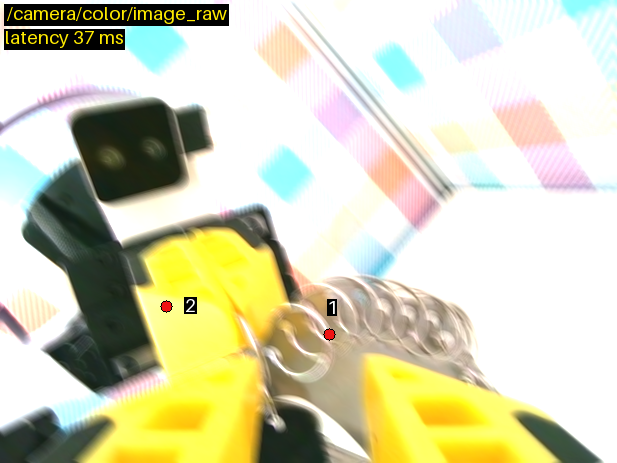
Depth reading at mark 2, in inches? About 4.8in
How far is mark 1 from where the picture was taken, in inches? About 4.6in
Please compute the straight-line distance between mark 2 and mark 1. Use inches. About 2.1in
